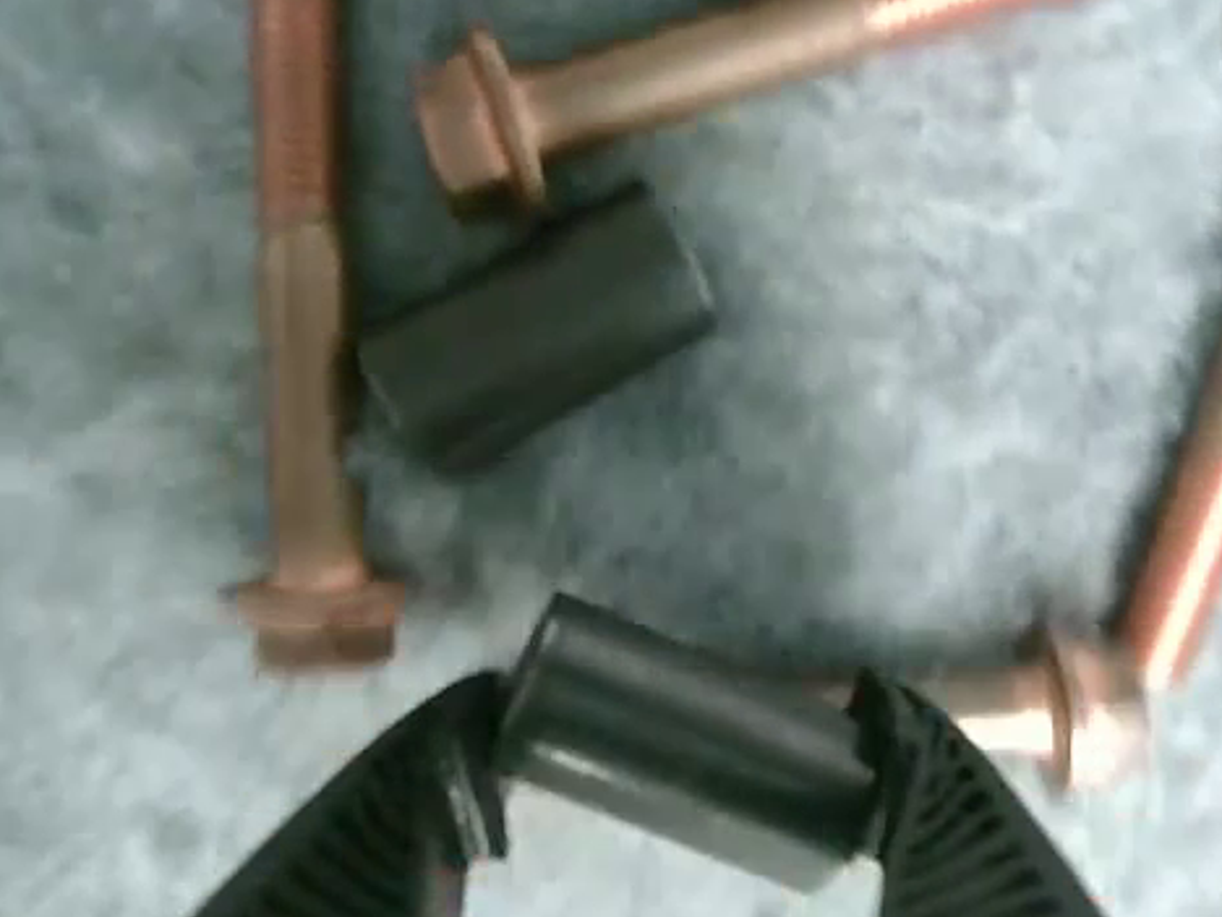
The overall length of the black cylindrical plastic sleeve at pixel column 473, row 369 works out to 1.3 inches.
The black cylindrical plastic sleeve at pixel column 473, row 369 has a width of 0.6 inches.
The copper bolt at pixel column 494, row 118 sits 4.4 inches from the camera.
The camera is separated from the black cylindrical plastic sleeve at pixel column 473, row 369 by 4.5 inches.
